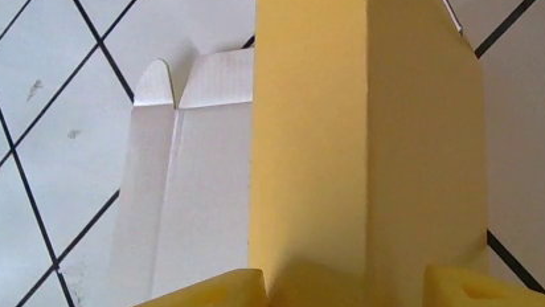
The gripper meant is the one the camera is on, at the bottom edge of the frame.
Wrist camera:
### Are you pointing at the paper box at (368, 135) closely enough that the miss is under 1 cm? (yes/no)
no

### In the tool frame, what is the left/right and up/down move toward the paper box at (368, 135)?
Move the gripper 0.4 cm to the right and 2.7 cm up.

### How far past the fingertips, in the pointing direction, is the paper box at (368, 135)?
About 1.0 cm along the axis.

